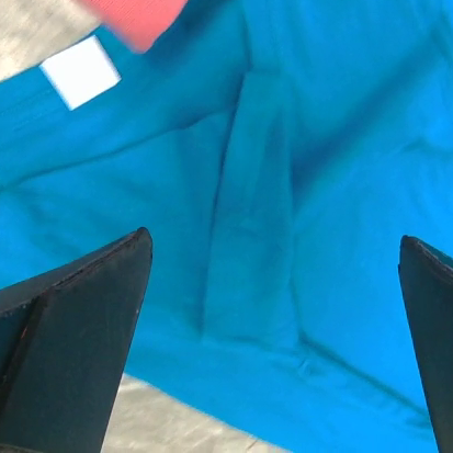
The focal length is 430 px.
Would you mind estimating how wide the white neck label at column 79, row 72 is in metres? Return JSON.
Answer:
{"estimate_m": 0.029}
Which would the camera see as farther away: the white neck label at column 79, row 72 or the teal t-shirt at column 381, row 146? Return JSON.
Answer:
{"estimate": "teal t-shirt"}
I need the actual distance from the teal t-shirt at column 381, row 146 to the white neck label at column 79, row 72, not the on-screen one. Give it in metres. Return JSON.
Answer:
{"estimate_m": 0.179}
